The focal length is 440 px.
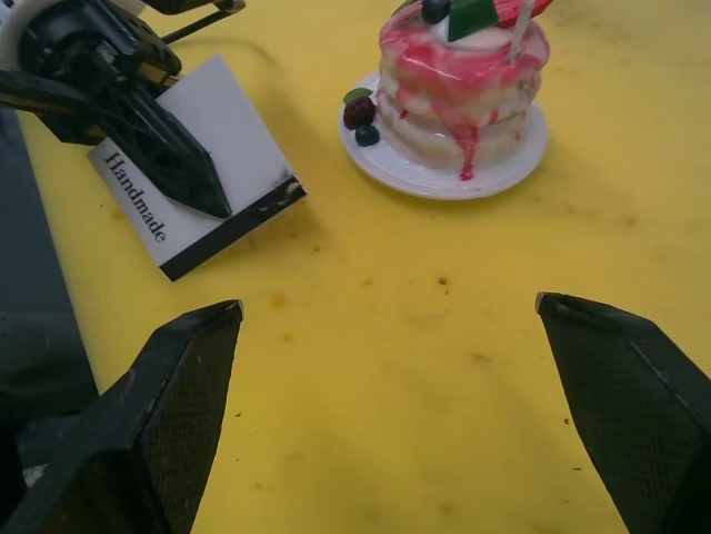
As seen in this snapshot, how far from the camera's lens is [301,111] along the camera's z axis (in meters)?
0.278

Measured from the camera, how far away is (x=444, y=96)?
20.0cm

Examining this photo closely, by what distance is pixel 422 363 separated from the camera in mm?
188

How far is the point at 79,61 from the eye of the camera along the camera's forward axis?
18.4 cm

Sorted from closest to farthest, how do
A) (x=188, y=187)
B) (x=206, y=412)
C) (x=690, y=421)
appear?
1. (x=690, y=421)
2. (x=206, y=412)
3. (x=188, y=187)

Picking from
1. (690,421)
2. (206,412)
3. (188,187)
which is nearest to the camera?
(690,421)

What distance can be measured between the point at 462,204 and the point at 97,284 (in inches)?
7.69

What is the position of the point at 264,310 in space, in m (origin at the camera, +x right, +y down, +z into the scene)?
(-0.043, 0.022, 0.205)

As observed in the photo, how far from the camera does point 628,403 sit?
0.234 ft

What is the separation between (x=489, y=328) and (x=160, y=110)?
179mm

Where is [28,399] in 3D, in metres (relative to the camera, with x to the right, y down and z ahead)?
(-0.271, 0.112, 0.351)

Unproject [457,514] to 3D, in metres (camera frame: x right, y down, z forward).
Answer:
(0.037, 0.092, 0.157)

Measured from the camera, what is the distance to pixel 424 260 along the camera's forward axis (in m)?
0.217

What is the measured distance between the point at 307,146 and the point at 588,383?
216mm

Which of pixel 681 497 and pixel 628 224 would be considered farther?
pixel 628 224

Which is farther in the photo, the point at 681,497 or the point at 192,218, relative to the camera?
the point at 192,218

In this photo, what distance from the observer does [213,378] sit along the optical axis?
0.084 m

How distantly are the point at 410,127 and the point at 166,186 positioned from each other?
0.124 m

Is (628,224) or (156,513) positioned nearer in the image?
(156,513)

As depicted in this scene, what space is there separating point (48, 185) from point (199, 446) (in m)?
0.247

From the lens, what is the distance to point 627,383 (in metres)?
0.071

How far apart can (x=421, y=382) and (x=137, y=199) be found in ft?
0.524

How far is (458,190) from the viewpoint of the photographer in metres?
0.225
